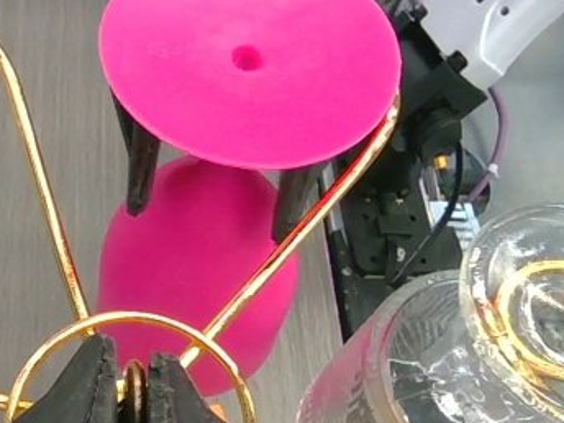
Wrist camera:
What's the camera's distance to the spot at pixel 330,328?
Around 55.2 cm
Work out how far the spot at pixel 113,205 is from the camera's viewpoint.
Around 56.3 cm
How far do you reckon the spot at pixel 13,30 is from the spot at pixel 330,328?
Around 39.5 cm
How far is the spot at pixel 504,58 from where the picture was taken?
Around 50.9 cm
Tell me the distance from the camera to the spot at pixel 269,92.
Around 18.2 cm
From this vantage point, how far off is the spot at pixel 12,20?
Around 64.7 cm
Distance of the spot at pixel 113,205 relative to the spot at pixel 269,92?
Around 40.4 cm
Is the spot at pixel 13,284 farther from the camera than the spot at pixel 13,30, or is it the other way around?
The spot at pixel 13,30
